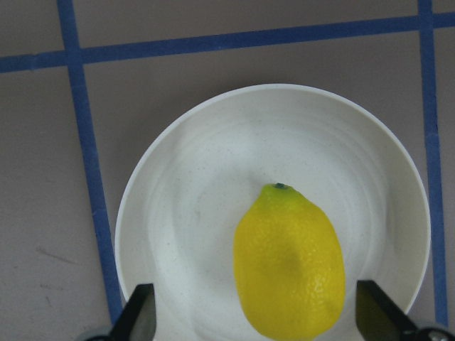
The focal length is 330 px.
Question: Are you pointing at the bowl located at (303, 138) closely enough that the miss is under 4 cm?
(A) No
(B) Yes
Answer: A

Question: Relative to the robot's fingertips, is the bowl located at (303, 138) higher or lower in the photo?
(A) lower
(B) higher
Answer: B

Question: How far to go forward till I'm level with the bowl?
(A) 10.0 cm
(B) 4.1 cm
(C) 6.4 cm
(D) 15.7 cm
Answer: C

